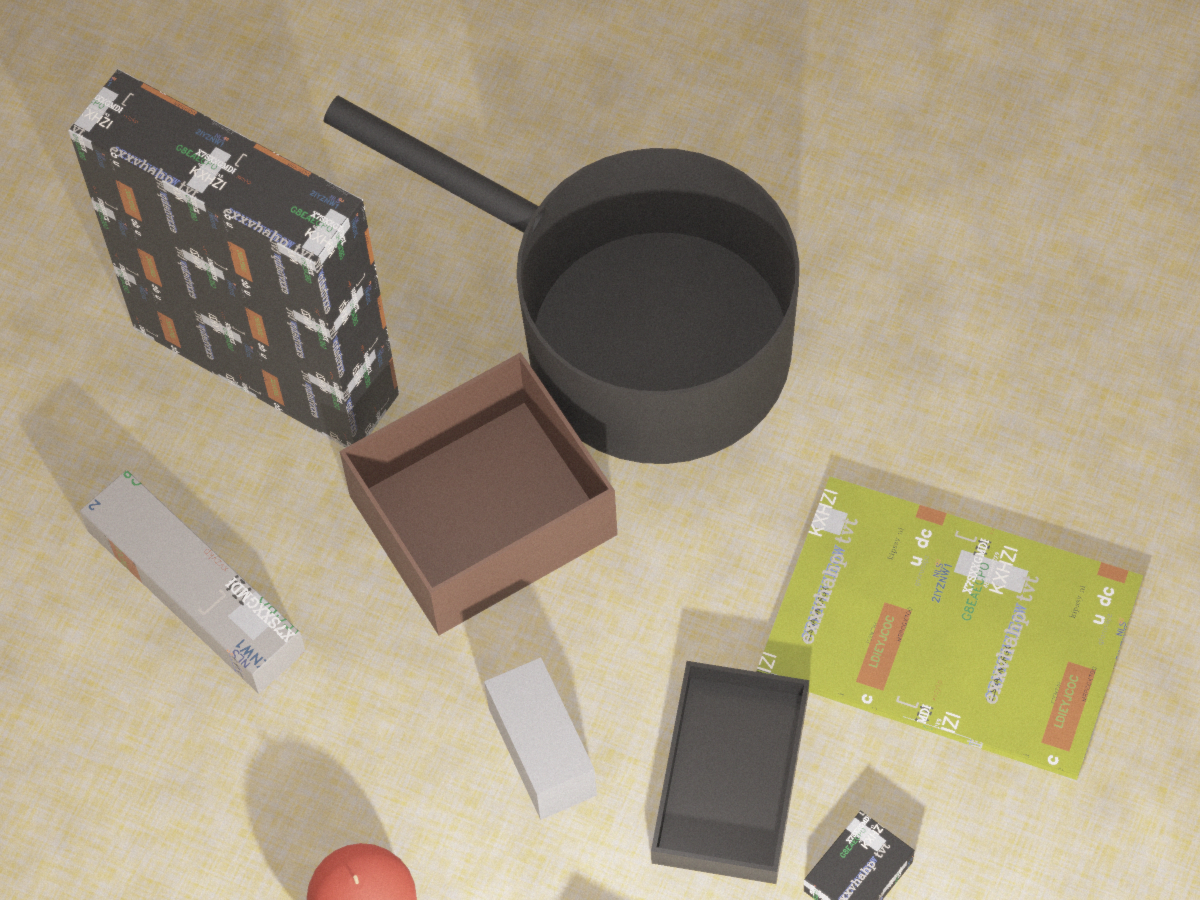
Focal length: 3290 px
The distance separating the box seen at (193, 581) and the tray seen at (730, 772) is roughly 0.4m.
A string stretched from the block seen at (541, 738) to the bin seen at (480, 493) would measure 0.2m.
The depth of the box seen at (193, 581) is 2.3m.
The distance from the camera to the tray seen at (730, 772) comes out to 2.3m.
